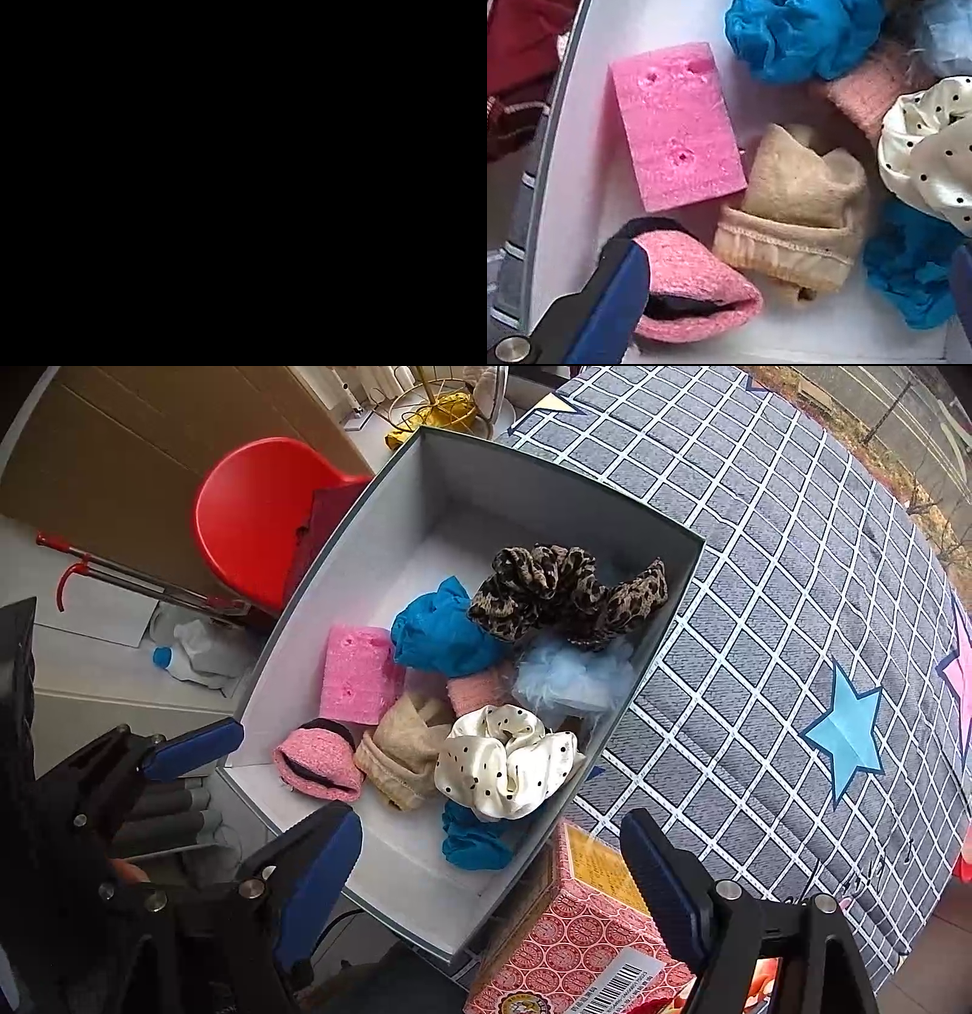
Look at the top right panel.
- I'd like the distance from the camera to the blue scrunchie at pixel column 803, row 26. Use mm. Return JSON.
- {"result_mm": 195}
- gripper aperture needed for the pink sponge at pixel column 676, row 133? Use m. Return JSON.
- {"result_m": 0.046}
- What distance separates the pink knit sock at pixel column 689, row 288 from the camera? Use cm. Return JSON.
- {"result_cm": 18.7}
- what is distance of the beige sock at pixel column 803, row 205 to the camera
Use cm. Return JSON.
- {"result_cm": 21.2}
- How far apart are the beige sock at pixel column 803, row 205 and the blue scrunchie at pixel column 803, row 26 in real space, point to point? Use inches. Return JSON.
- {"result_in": 3.0}
